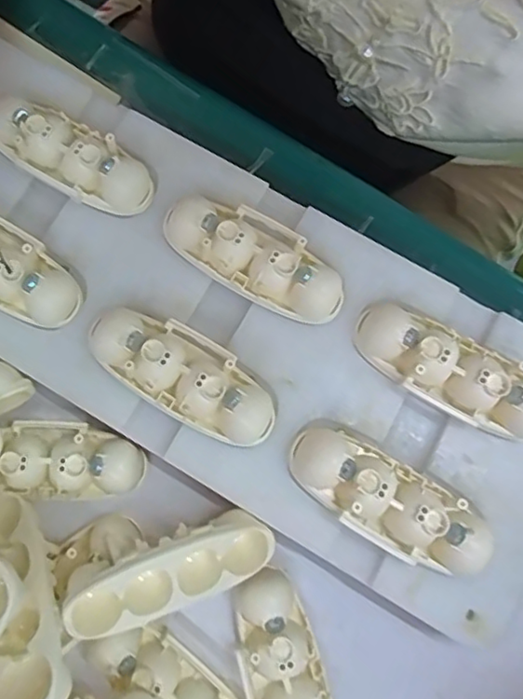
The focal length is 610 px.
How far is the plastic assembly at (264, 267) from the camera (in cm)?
20.2
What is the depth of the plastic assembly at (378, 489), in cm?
18.3
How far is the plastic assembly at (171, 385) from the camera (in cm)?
19.3
